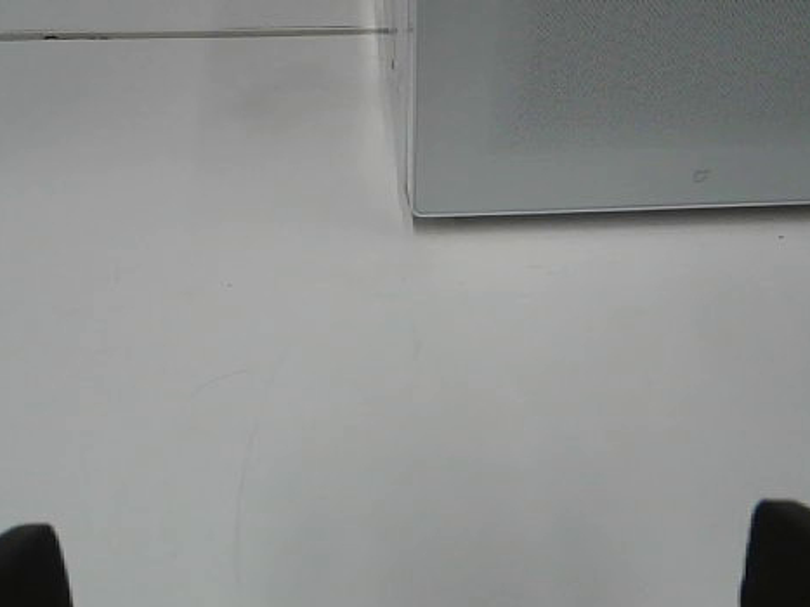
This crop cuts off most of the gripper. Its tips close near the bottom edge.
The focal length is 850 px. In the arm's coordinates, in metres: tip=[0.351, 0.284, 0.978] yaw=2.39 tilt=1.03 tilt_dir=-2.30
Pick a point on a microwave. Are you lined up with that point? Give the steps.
Microwave: pixel (538, 104)
Going straight down, the gripper lands: below the picture
Error right in the picture ≈ 0.073 m
Error up in the picture ≈ 0.373 m
Picture right, in the arm's axes = (cos(yaw), sin(yaw)) = (cos(2.39), sin(2.39)) = (-0.731, 0.683)
Picture up, in the arm's axes = (-sin(yaw), cos(yaw)) = (-0.683, -0.731)
Move = error right * picture right + error up * picture up = 0.073 * (-0.731, 0.683) + 0.373 * (-0.683, -0.731) = (-0.308, -0.223) m
Goal = tip + move = (0.351, 0.284) + (-0.308, -0.223) = (0.043, 0.061) m
Distance to move = sqrt((-0.308)^2 + (-0.223)^2) = 0.380 m
Lined up (within 0.02 m)? 0.380 >= 0.02, so no
